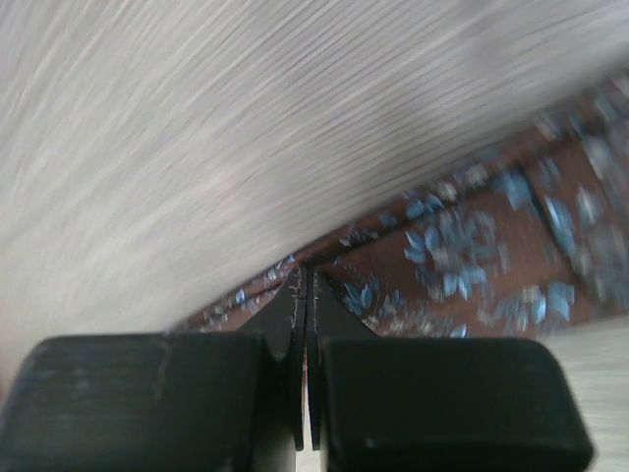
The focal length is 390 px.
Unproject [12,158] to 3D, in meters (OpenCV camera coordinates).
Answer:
(-0.165, -0.042, 0.207)

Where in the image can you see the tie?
(472, 257)

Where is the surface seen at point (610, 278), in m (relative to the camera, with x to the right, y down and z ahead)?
(0.082, 0.012, 0.106)

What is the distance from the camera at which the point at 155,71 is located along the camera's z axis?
149mm

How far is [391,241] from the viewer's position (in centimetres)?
12.8

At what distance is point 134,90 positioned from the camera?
15.7cm

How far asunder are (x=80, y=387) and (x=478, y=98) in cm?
11.3

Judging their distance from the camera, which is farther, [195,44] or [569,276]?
[195,44]

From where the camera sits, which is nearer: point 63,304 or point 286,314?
point 286,314

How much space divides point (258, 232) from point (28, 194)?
0.490ft

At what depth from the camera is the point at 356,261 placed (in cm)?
13.6

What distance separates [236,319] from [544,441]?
15.9 centimetres

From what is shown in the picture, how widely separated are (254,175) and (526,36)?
3.81 inches

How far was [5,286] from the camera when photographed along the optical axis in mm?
263

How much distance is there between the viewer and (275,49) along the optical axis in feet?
0.416

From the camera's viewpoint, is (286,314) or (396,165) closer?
(286,314)

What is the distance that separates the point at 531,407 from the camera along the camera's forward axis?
31 millimetres

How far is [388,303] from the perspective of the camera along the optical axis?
13.6 cm
